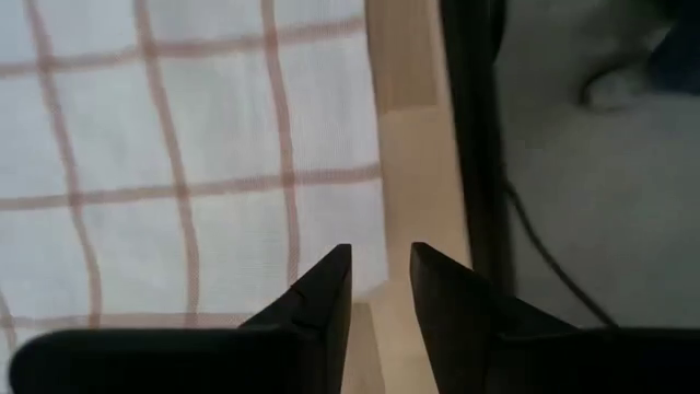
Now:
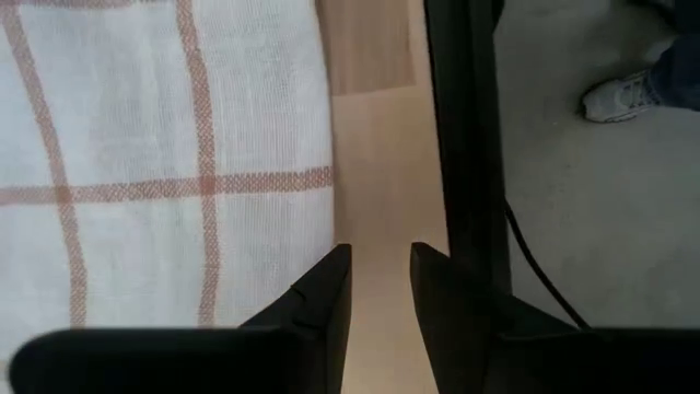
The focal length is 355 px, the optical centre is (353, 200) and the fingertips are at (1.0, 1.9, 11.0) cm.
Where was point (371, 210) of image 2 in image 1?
[409, 200]
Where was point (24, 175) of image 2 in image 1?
[152, 176]
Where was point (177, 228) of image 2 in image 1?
[266, 213]
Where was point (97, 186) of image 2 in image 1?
[206, 183]
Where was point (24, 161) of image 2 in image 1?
[152, 165]
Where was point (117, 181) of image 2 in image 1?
[221, 178]
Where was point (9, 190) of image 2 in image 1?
[141, 188]
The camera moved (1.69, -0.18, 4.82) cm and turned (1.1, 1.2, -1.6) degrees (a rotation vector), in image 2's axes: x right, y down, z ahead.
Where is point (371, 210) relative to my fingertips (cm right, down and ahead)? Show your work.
In image 1: (409, 200)
Lens distortion: small
Corrected for the turn = (409, 200) rotated by (-1.1, -1.2, 1.6) degrees = (401, 208)
Shift in x = 401 − 371 = 30 px
Pixels from centre = 401 − 353 = 48 px
Depth = (focal length × move right − pixels from centre × move ahead) / shift = (355 × 1.69 − 48 × 4.82) / 30 = (599.95 − 231.36) / 30 = 368.59 / 30 = 12.3 cm
Right of the camera = (x − centre x) × depth / focal length = (371 − 353) × 12.3 / 355 = 0.6 cm
Down from the camera = (y − centre y) × depth / focal length = (210 − 200) × 12.3 / 355 = 0.3 cm
Offset = (right, down, depth) − fingertips = (0.6, 0.3, 12.3) − (1.0, 1.9, 11.0) = (-0.4, -1.6, 1.3) cm
Between the fingers? no
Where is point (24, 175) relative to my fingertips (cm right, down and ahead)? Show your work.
In image 1: (152, 176)
Lens distortion: small
Corrected for the turn = (152, 176) rotated by (-1.1, -1.2, 1.6) degrees = (143, 177)
Shift in x = 143 − 24 = 119 px
Pixels from centre = 143 − 353 = -210 px
Depth = (focal length × move right − pixels from centre × move ahead) / shift = (355 × 1.69 − (-210) × 4.82) / 119 = (599.95 − (-1012.2)) / 119 = 1612.15 / 119 = 13.5 cm
Right of the camera ≈ -12.7 cm
Down from the camera ≈ -1.0 cm
Offset = (right, down, depth) − fingertips = (-12.7, -1.0, 13.5) − (1.0, 1.9, 11.0) = (-13.7, -2.9, 2.5) cm
Between the fingers? no
